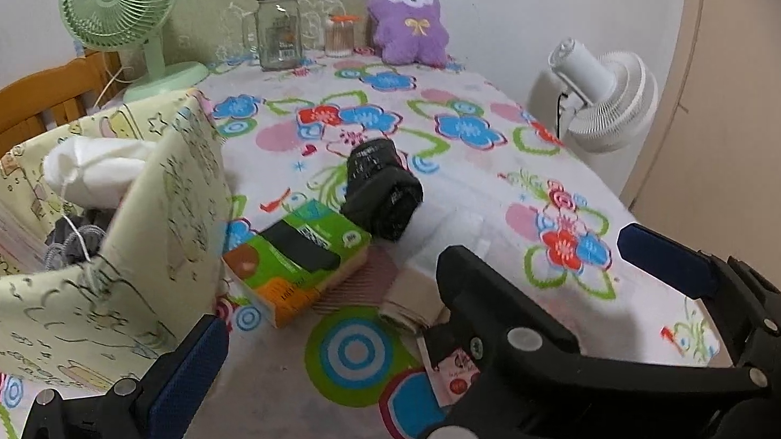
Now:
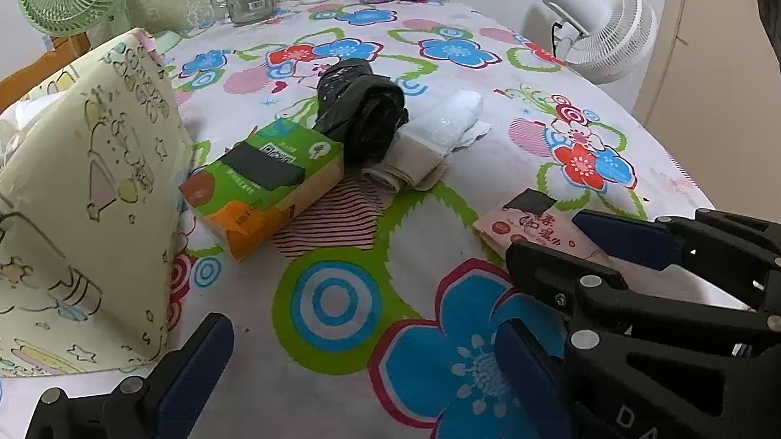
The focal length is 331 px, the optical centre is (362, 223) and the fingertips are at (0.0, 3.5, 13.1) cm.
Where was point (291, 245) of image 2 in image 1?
[321, 305]
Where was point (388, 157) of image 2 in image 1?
[403, 241]
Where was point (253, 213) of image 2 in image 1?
[296, 291]
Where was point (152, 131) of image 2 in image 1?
[207, 193]
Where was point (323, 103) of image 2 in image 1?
[352, 181]
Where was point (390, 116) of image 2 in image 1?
[409, 207]
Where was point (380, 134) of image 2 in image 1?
[399, 220]
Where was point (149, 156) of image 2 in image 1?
[205, 217]
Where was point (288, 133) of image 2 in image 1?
[322, 216]
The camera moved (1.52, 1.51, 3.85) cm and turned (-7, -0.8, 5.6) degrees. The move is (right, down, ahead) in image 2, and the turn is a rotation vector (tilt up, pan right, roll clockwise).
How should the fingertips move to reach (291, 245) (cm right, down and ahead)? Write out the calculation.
Match in image 1: (321, 305)
Lens distortion: small
With the camera's turn undone = (321, 305) rotated by (7, 0.8, -5.6) degrees = (333, 266)
Shift in x = 333 - 291 = 42 px
Pixels from centre = 333 - 362 = -29 px
Depth = (focal length * move right - pixels from centre * move ahead) / shift = (331 * 1.52 - (-29) * 3.85) / 42 = (503.12 - (-111.65)) / 42 = 614.77 / 42 = 14.6 cm
Right of the camera = (x - centre x) * depth / focal length = (291 - 362) * 14.6 / 331 = -3.1 cm
Down from the camera = (y - centre y) * depth / focal length = (245 - 223) * 14.6 / 331 = 1.0 cm
From the fingertips = (right, down, depth) - fingertips = (-3.1, 1.0, 14.6) - (0.0, 3.5, 13.1) = (-3.1, -2.5, 1.5) cm
Would closing now pinch that exact spot? no
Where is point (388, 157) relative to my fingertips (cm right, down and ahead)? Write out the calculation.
Match in image 1: (403, 241)
Lens distortion: small
With the camera's turn undone = (403, 241) rotated by (7, 0.8, -5.6) degrees = (407, 196)
Shift in y = 196 - 157 = 39 px
Pixels from centre = 196 - 223 = -27 px
Depth = (focal length * move down - pixels from centre * move ahead) / shift = (331 * 1.51 - (-27) * 3.85) / 39 = (499.81 - (-103.95)) / 39 = 603.76 / 39 = 15.5 cm
Right of the camera = (x - centre x) * depth / focal length = (388 - 362) * 15.5 / 331 = 1.2 cm
Down from the camera = (y - centre y) * depth / focal length = (157 - 223) * 15.5 / 331 = -3.1 cm
From the fingertips = (right, down, depth) - fingertips = (1.2, -3.1, 15.5) - (0.0, 3.5, 13.1) = (1.2, -6.6, 2.4) cm
Would closing now pinch that exact spot? no
